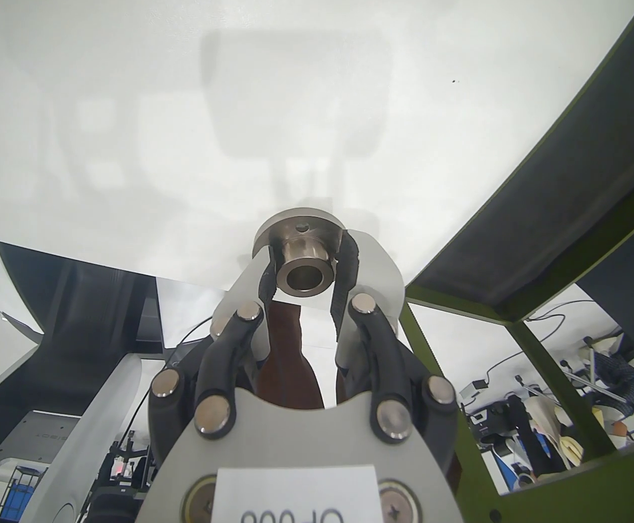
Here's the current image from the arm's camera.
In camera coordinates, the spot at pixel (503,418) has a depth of 2.661 m.
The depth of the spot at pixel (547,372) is 0.451 m.
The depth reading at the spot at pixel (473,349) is 1.788 m.
